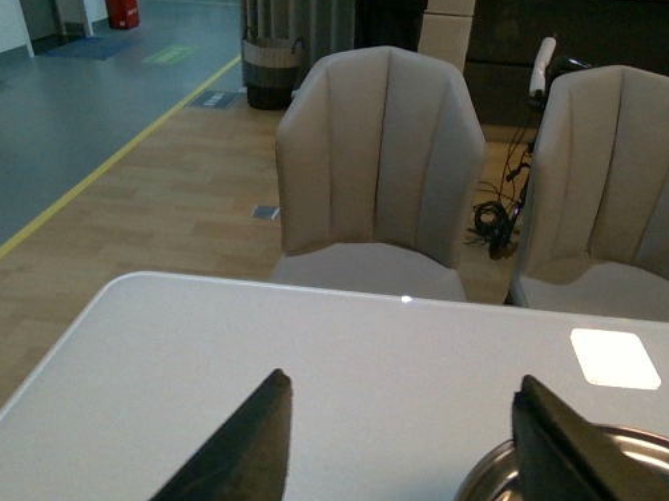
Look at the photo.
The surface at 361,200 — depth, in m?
1.406m.
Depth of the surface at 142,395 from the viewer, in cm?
55.3cm.
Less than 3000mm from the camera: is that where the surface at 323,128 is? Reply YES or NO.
YES.
